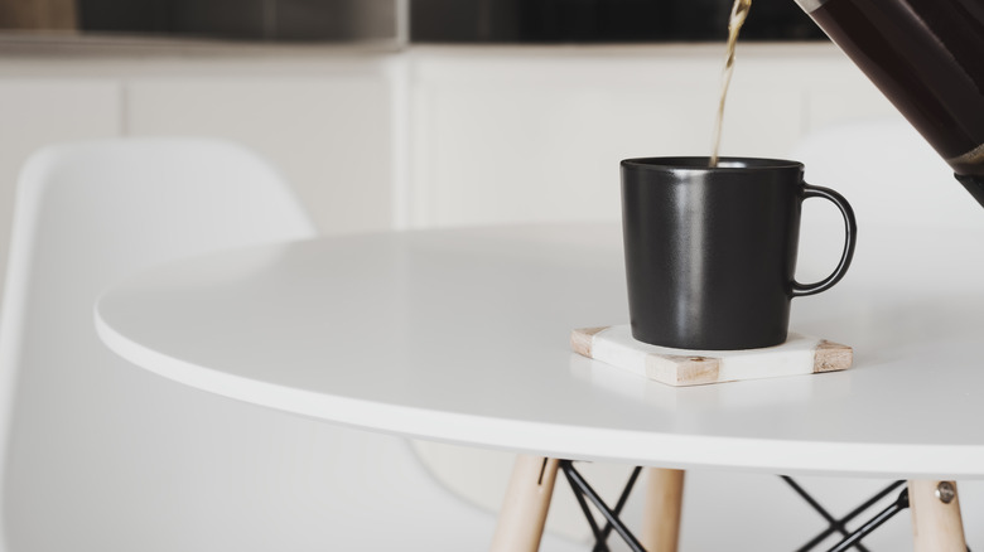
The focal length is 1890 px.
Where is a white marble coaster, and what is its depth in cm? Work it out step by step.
Location: (709, 359)
Edges: (570, 344), (850, 362)
Apparent size = √((850 − 570)² + (362 − 344)²) = 281 px
Physical size ≈ 13.3 cm
Distance from the camera = focal length × physical size ÷ apparent size = 1890 × 13.3 ÷ 281 = 89.5 cm
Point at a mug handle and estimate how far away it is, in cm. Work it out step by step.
Location: (847, 243)
Edges: (824, 290), (838, 193)
Apparent size = √((838 − 824)² + (290 − 193)²) = 98 px
Physical size ≈ 4.9 cm
Distance from the camera = focal length × physical size ÷ apparent size = 1890 × 4.9 ÷ 98 = 94.5 cm
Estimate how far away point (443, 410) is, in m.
0.821
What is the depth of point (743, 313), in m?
0.913
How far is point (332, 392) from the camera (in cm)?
84.5
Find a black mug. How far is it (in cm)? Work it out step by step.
Location: (718, 248)
Edges: (627, 279), (849, 208)
Apparent size = √((849 − 627)² + (279 − 208)²) = 233 px
Physical size ≈ 11.3 cm
Distance from the camera = focal length × physical size ÷ apparent size = 1890 × 11.3 ÷ 233 = 91.7 cm
